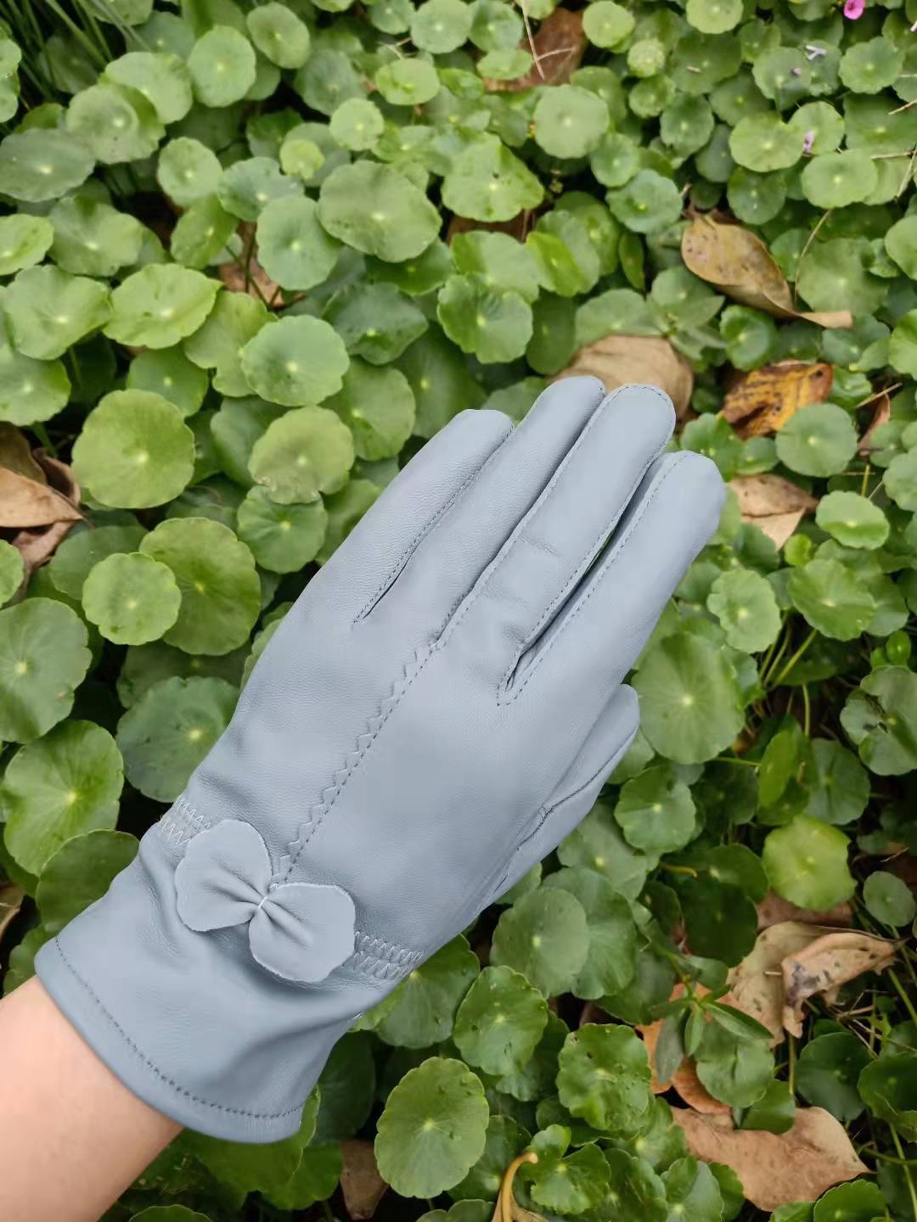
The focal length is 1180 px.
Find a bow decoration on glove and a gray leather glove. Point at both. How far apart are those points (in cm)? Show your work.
Bow decoration on glove: pixel (267, 910), depth ≈ 31.9 cm
Gray leather glove: pixel (392, 757), depth ≈ 32.8 cm
Gap in the image plane ≈ 5.2 cm
Depth gap = 32.8 − 31.9 = 0.9 cm
Distance = √(gap in the image plane² + depth gap²) = √(5.2² + 0.9²) = 5.3 cm
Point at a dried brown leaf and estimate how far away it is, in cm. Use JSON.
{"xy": [775, 1154], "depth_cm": 43.6}
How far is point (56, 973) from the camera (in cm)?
31.7
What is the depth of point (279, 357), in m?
0.440
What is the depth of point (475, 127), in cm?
53.5
